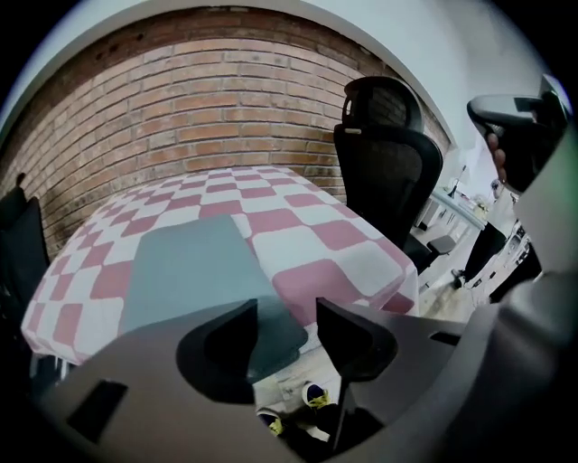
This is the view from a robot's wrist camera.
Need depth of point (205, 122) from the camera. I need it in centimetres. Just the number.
37.3

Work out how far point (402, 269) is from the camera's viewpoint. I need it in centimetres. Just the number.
15.9

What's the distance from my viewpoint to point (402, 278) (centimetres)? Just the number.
14.8

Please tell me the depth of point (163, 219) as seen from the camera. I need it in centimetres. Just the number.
21.2

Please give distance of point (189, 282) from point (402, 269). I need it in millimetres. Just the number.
266

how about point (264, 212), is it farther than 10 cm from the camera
Yes.

